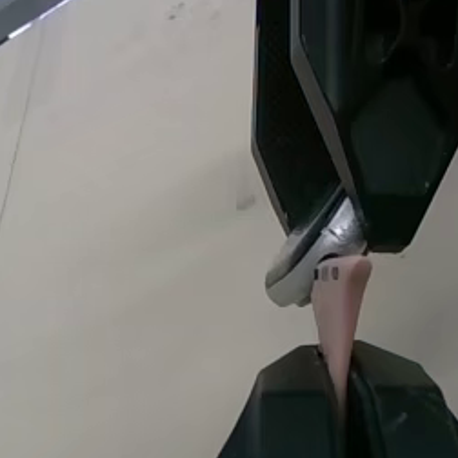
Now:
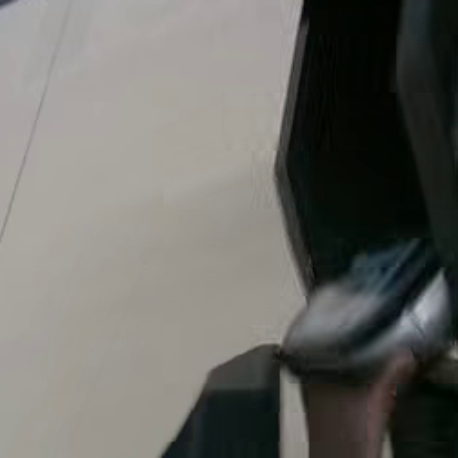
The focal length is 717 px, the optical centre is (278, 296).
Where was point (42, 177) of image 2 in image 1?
[22, 215]
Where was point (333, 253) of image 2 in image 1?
moved
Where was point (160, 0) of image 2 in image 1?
[123, 33]
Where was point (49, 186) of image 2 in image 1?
[29, 223]
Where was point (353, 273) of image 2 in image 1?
moved
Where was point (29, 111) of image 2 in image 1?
[8, 155]
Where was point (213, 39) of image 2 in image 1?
[173, 63]
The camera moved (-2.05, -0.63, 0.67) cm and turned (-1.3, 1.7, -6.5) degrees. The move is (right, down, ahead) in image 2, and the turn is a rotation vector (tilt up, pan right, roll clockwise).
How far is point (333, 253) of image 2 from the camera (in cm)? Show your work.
In image 1: it moved, so can't triangulate
Depth ≈ 10.4 cm
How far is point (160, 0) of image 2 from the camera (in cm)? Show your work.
In image 1: (123, 33)
Lens distortion: small
With the camera's turn undone = (123, 33) rotated by (1.3, -1.7, 6.5) degrees = (131, -5)
Parallax in x = 131 − 160 = -29 px
Pixels from centre = 131 − 278 = -147 px
Depth = (focal length × move right − pixels from centre × move ahead) ÷ parallax = (717 × (-2.05) − (-147) × 0.67) ÷ (-29) = (-1469.85 − (-98.49)) ÷ (-29) = -1371.36 ÷ (-29) = 47.3 cm
